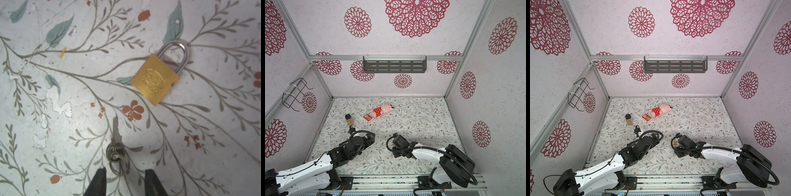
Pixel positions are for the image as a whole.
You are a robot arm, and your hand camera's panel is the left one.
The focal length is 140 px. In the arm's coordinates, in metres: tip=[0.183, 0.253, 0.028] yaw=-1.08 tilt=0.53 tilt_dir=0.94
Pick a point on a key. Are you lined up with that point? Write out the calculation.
Key: at (115, 135)
Where the gripper would land: (129, 167)
Gap right in the picture ≈ -0.011 m
Gap up in the picture ≈ 0.024 m
Picture right, in the arm's axes = (cos(yaw), sin(yaw)) = (cos(-1.08), sin(-1.08)) = (0.471, -0.882)
Picture up, in the arm's axes = (-sin(yaw), cos(yaw)) = (0.882, 0.471)
Move = gap right × picture right + gap up × picture up = -0.011 × (0.471, -0.882) + 0.024 × (0.882, 0.471) = (0.016, 0.021) m
Goal = tip + move = (0.183, 0.253) + (0.016, 0.021) = (0.199, 0.274) m
Distance to move = √(0.016² + 0.021²) = 0.026 m
Lined up (within 0.02 m)? 0.026 ≥ 0.02, so no
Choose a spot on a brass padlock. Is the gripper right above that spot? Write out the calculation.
Brass padlock: at (155, 78)
Where the gripper would land: (129, 167)
Gap right in the picture ≈ 0.021 m
Gap up in the picture ≈ 0.063 m
Picture right, in the arm's axes = (cos(yaw), sin(yaw)) = (cos(-1.08), sin(-1.08)) = (0.471, -0.882)
Picture up, in the arm's axes = (-sin(yaw), cos(yaw)) = (0.882, 0.471)
Move = gap right × picture right + gap up × picture up = 0.021 × (0.471, -0.882) + 0.063 × (0.882, 0.471) = (0.065, 0.011) m
Goal = tip + move = (0.183, 0.253) + (0.065, 0.011) = (0.248, 0.264) m
Distance to move = √(0.065² + 0.011²) = 0.066 m
Lined up (within 0.02 m)? 0.066 ≥ 0.02, so no
